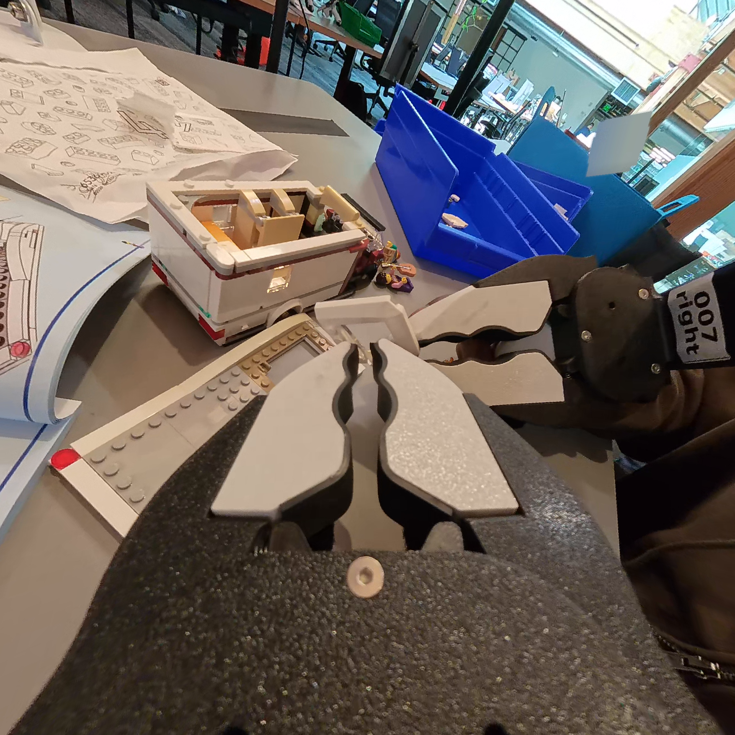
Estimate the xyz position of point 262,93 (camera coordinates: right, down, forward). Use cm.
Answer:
(-16.3, -42.4, 47.8)

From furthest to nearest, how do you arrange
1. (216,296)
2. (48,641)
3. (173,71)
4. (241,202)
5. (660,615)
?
(173,71) → (660,615) → (241,202) → (216,296) → (48,641)

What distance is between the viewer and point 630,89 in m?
4.342

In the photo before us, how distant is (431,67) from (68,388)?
4928 mm

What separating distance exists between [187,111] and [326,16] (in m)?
2.654

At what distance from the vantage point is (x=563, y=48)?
4.408m

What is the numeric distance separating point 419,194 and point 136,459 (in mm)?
389

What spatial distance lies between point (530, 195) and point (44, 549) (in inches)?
23.92

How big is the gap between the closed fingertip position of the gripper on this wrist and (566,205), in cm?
77.0

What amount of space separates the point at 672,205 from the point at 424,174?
91.0 centimetres

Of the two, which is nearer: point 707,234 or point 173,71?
point 173,71

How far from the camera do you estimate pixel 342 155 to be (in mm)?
481

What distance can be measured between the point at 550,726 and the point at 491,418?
2.29 inches

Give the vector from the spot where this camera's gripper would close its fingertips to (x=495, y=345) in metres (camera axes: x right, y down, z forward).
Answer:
(0.081, -0.004, 0.048)

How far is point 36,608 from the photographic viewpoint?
107mm

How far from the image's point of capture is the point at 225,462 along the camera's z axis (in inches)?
2.89

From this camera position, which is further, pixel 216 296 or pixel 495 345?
pixel 495 345

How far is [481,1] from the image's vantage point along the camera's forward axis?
168.43 inches

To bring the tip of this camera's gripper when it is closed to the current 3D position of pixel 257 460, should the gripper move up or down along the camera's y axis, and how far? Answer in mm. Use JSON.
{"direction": "down", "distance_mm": 32}

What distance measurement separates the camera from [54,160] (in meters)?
0.206

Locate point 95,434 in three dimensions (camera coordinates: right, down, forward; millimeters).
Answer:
(-121, 30, 137)

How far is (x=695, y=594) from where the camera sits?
0.669 ft

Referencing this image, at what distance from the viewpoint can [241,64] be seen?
6.390ft

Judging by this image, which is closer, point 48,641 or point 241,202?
point 48,641

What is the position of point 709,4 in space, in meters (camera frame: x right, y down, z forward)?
(4.092, -4.339, 3.689)

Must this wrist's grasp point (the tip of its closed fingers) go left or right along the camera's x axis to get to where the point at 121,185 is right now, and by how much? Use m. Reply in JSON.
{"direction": "left", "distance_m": 0.164}

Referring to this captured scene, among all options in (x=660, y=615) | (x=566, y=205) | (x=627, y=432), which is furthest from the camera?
(x=566, y=205)
